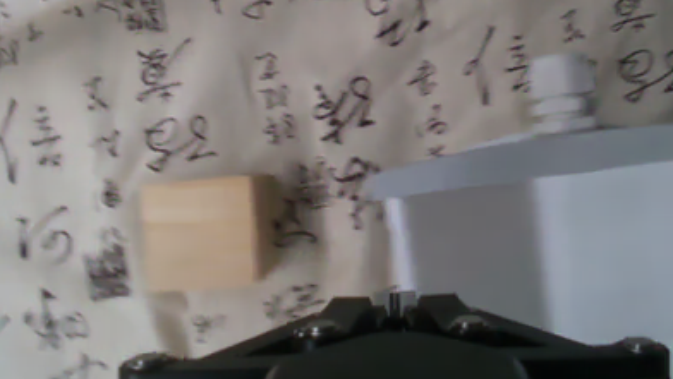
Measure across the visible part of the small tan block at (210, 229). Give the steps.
Actual span ≈ 5.8 cm
Opposite edges: (208, 180), (214, 286)
Span in the image = √((214 - 208)² + (286 - 180)²) = 106 px
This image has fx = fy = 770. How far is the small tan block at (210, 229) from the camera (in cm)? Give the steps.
Distance = focal length · actual span / span in the image = 770 · 5.8 / 106 = 42.1 cm
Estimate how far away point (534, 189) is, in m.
0.376
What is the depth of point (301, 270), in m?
0.476
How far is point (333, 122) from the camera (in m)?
0.477
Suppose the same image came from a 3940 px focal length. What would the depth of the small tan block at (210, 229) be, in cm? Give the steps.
Distance = focal length · actual span / span in the image = 3940 · 5.8 / 106 = 215.6 cm
